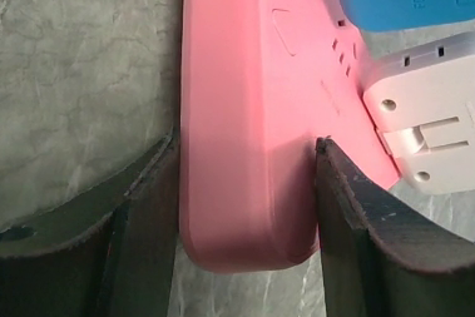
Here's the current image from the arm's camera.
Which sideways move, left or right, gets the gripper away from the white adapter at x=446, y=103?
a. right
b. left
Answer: b
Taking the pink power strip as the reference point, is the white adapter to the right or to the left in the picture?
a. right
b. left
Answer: a
